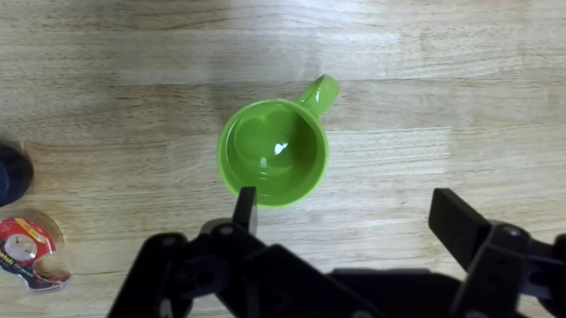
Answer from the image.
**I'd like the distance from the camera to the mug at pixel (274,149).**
~13.1 inches

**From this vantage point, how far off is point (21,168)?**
~12.3 inches

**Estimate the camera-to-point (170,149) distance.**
~13.1 inches

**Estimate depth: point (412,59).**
~13.0 inches

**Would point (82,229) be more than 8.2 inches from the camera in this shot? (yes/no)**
Yes

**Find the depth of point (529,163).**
~14.3 inches

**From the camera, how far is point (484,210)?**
~14.6 inches

